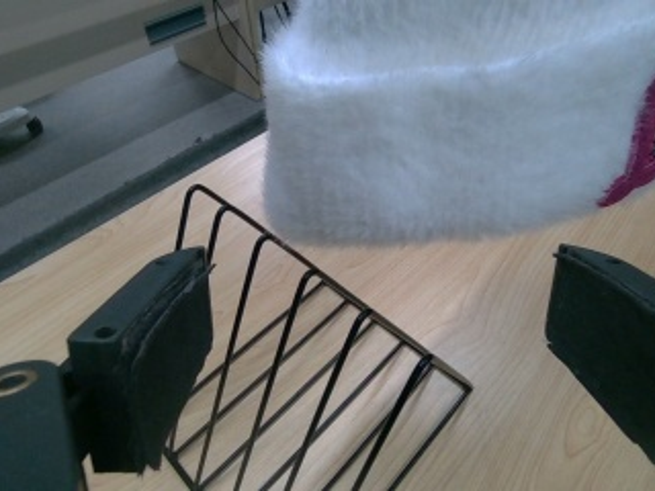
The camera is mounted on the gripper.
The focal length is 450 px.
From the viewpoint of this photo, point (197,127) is 165 centimetres away.
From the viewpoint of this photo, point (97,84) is 188 centimetres away.
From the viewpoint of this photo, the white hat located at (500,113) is 13 centimetres away.
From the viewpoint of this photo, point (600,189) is 15 centimetres away.
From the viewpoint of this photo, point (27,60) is 115 centimetres away.
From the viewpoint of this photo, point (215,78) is 189 centimetres away.
